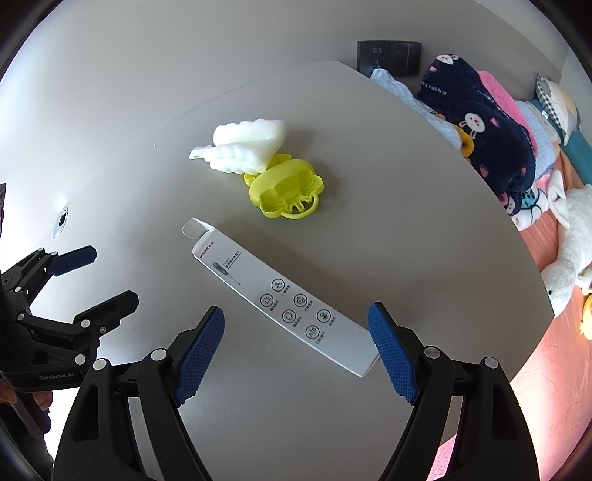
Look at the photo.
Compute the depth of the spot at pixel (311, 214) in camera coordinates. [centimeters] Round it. Approx. 18 cm
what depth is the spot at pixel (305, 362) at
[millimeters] Approx. 145 mm
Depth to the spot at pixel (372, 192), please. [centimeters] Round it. Approx. 19 cm
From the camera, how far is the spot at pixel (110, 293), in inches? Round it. Approx. 7 in
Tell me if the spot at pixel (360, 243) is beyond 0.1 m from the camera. Yes
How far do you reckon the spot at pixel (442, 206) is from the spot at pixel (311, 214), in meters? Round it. Approx. 0.12 m
